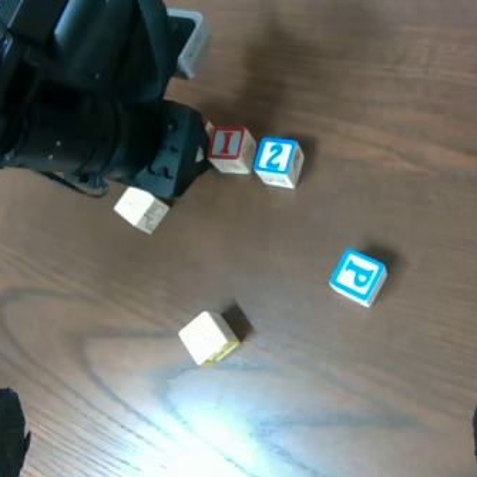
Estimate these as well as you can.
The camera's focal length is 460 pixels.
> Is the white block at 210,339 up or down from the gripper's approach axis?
down
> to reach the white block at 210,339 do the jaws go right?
no
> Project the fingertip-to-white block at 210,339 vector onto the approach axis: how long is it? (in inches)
8.7
